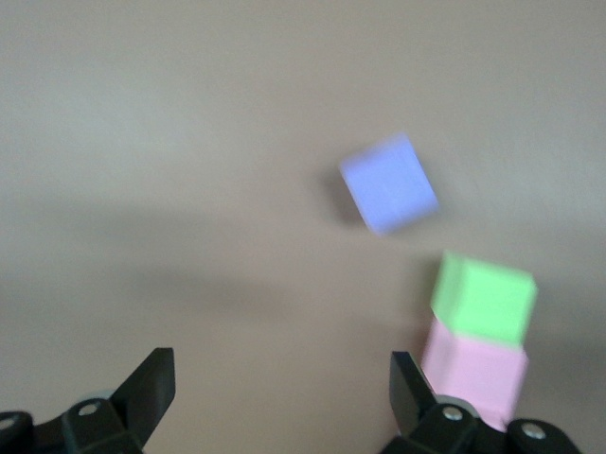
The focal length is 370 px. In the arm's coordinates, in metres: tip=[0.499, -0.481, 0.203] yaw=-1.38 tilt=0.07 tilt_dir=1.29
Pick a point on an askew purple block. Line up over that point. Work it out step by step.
Askew purple block: pixel (476, 371)
Where the gripper would land: (309, 280)
Offset right in the picture ≈ 0.145 m
Offset up in the picture ≈ -0.069 m
Picture right, in the arm's axes = (cos(yaw), sin(yaw)) = (cos(-1.38), sin(-1.38)) = (0.190, -0.982)
Picture up, in the arm's axes = (-sin(yaw), cos(yaw)) = (0.982, 0.190)
Move = offset right * picture right + offset up * picture up = 0.145 * (0.190, -0.982) + (-0.069) * (0.982, 0.190) = (-0.040, -0.155) m
Goal = tip + move = (0.499, -0.481) + (-0.040, -0.155) = (0.459, -0.636) m
Length of the move = sqrt((-0.040)^2 + (-0.155)^2) = 0.160 m
Lined up before moving (within 0.02 m)? 0.160 >= 0.02, so no
